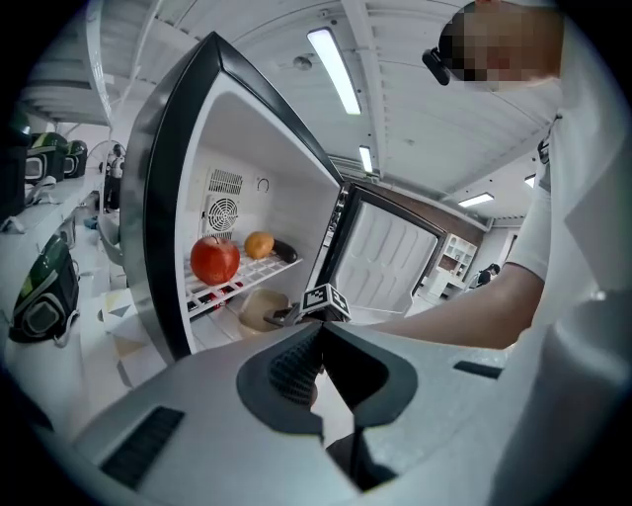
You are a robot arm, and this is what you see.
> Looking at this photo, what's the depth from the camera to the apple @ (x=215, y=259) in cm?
19.3
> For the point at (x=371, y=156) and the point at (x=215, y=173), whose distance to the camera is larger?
point at (x=371, y=156)
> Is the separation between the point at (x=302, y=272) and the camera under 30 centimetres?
No
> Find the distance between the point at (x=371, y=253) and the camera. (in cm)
45.9
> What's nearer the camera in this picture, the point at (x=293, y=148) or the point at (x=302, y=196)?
point at (x=293, y=148)
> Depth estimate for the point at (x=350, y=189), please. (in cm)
38.7
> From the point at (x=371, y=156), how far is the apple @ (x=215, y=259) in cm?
422.2
